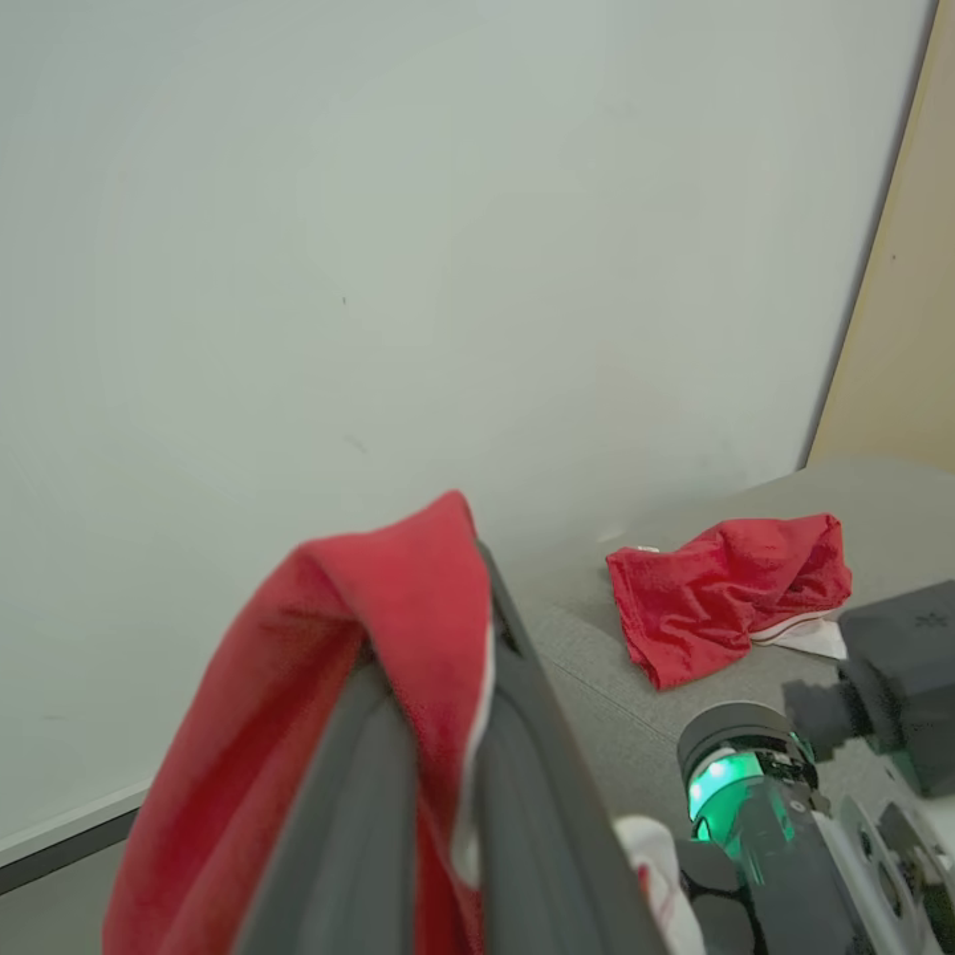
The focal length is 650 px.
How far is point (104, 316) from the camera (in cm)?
55.1
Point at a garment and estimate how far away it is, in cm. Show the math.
Pixel: (711, 594)
Endpoints: (622, 624), (846, 566)
Apparent size = √((846 - 622)² + (624 - 566)²) = 231 px
True size ≈ 19.3 cm
Depth = focal length × true size / apparent size = 650 × 19.3 / 231 = 54.3 cm
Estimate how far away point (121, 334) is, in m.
0.564
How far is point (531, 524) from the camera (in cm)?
104.3
